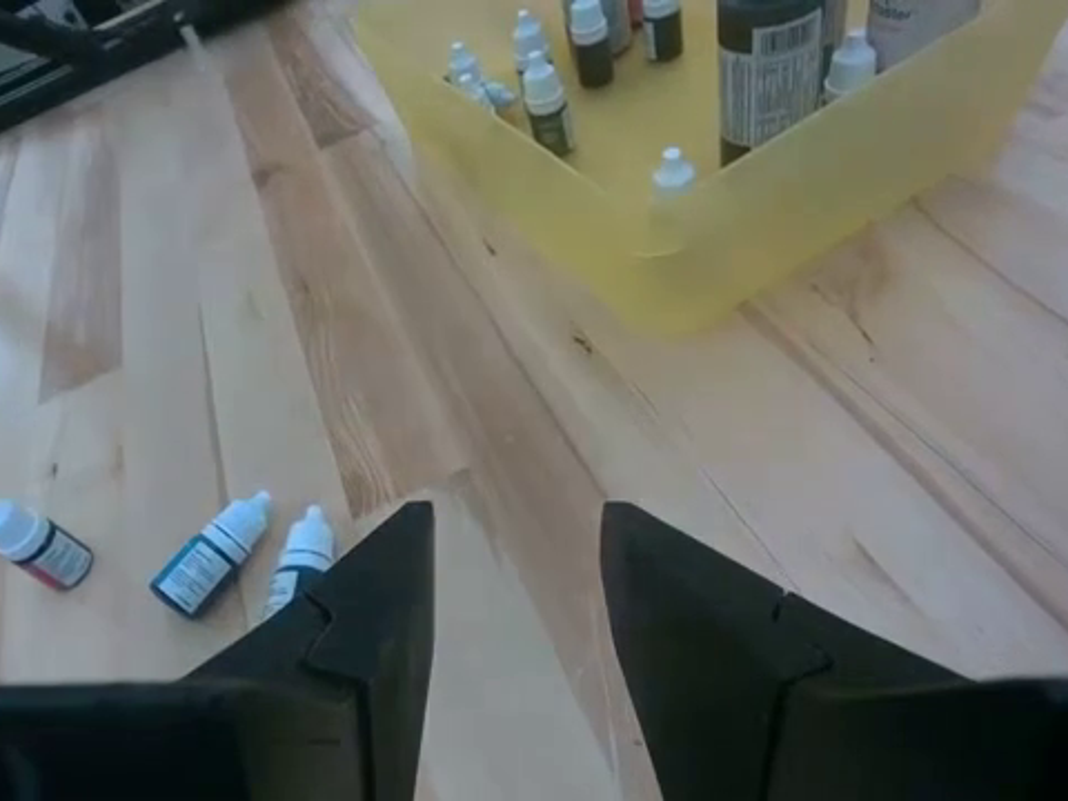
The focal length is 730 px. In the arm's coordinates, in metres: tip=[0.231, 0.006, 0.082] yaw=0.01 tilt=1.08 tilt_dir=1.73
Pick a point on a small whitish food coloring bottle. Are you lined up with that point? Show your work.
Small whitish food coloring bottle: pixel (305, 559)
Spot straight below the gripper: (598, 728)
Offset right in the image ≈ -0.082 m
Offset up in the image ≈ 0.053 m
Image right, in the arm's axes = (cos(yaw), sin(yaw)) = (cos(0.01), sin(0.01)) = (1.000, 0.010)
Image up, in the arm's axes = (-sin(yaw), cos(yaw)) = (-0.010, 1.000)
Move = offset right × image right + offset up × image up = -0.082 × (1.000, 0.010) + 0.053 × (-0.010, 1.000) = (-0.083, 0.052) m
Goal = tip + move = (0.231, 0.006) + (-0.083, 0.052) = (0.148, 0.058) m
Length of the move = √((-0.083)² + 0.052²) = 0.098 m
Lined up (within 0.02 m)? 0.098 ≥ 0.02, so no
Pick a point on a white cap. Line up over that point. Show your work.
White cap: pixel (855, 56)
Spot straight below the gripper: (598, 728)
Offset right in the image ≈ 0.125 m
Offset up in the image ≈ 0.210 m
Image right, in the arm's axes = (cos(yaw), sin(yaw)) = (cos(0.01), sin(0.01)) = (1.000, 0.010)
Image up, in the arm's axes = (-sin(yaw), cos(yaw)) = (-0.010, 1.000)
Move = offset right × image right + offset up × image up = 0.125 × (1.000, 0.010) + 0.210 × (-0.010, 1.000) = (0.123, 0.211) m
Goal = tip + move = (0.231, 0.006) + (0.123, 0.211) = (0.354, 0.217) m
Length of the move = √(0.123² + 0.211²) = 0.244 m
Lined up to begin with (within 0.02 m)? 0.244 ≥ 0.02, so no
